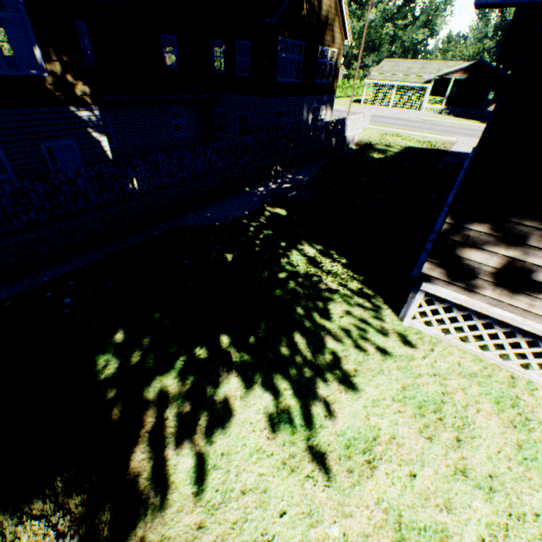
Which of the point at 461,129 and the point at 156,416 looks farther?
the point at 461,129

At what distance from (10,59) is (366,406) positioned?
1122 inches

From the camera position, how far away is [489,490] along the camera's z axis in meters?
3.22

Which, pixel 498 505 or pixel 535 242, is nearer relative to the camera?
pixel 498 505

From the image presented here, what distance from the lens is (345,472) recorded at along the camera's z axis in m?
3.28

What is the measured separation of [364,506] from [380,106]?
56519mm

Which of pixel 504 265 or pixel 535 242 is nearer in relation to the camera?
pixel 535 242

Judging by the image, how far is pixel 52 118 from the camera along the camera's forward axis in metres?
8.56

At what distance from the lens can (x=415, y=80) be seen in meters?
41.7

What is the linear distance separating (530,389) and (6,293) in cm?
1107

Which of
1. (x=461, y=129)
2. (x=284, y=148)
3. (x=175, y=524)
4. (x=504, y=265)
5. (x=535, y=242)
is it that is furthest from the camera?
(x=461, y=129)

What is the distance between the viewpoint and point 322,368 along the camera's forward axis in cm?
441

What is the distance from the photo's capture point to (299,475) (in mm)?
3227

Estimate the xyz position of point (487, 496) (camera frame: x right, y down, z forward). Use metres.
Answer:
(2.53, 2.64, 3.17)

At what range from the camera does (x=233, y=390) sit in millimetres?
4023

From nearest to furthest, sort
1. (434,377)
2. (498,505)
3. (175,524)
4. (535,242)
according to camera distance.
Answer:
(175,524) < (498,505) < (535,242) < (434,377)

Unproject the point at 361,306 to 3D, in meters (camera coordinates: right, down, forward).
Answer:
(1.88, 0.75, 5.66)

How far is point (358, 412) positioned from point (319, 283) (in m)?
2.89

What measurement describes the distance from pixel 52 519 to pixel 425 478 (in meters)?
3.78

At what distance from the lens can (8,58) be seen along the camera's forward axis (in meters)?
18.0

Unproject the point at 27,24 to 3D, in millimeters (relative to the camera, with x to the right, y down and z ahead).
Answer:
(-6665, -6734, 7418)

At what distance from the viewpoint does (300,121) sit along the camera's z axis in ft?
65.9

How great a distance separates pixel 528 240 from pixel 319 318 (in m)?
3.30
